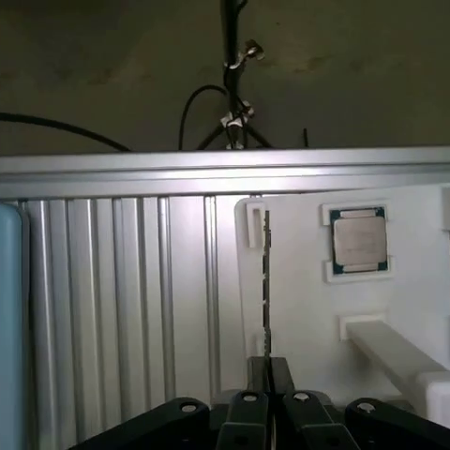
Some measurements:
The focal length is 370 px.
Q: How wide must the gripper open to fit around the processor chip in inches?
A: 1.8
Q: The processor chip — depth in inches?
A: 11.7
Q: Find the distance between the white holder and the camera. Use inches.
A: 12.3
